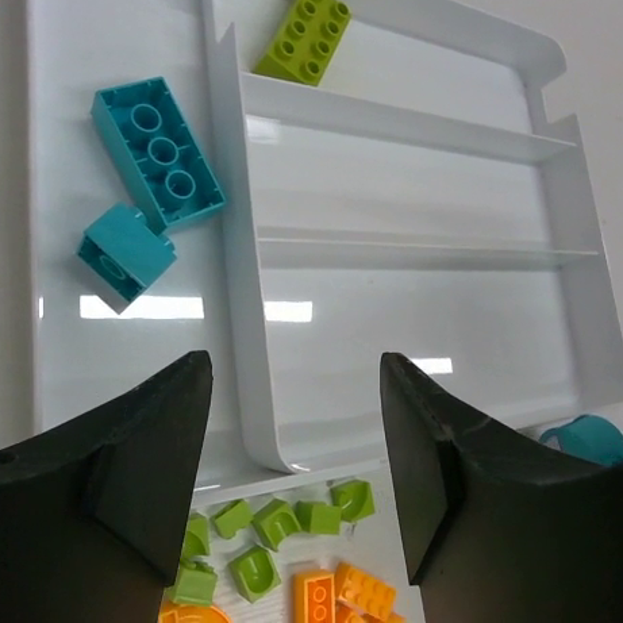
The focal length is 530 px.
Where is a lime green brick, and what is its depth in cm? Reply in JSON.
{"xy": [318, 518], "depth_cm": 24.3}
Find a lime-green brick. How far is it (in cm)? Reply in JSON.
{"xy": [300, 52], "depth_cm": 27.6}
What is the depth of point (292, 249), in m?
0.263
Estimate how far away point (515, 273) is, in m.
0.359
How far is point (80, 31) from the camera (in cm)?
24.2
